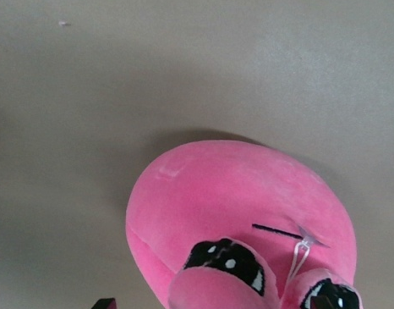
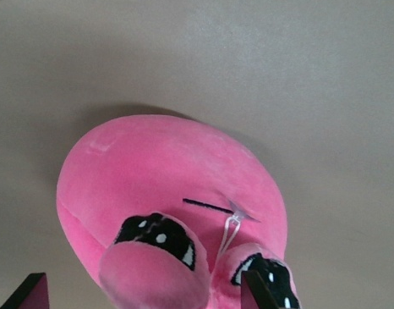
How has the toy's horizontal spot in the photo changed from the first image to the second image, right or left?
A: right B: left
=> B: left
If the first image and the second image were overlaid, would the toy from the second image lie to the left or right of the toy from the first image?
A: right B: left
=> B: left
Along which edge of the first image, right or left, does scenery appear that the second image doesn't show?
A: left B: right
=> A: left
